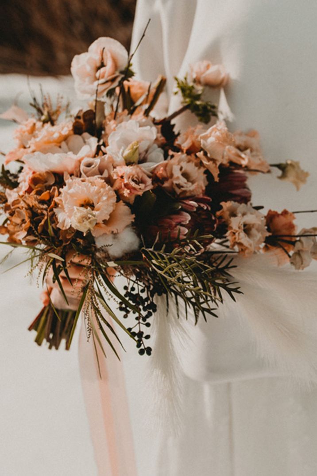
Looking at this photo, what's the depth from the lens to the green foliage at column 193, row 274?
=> About 0.723 m
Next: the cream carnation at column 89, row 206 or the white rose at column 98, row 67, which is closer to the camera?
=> The cream carnation
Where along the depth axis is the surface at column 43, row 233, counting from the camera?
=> About 0.761 m
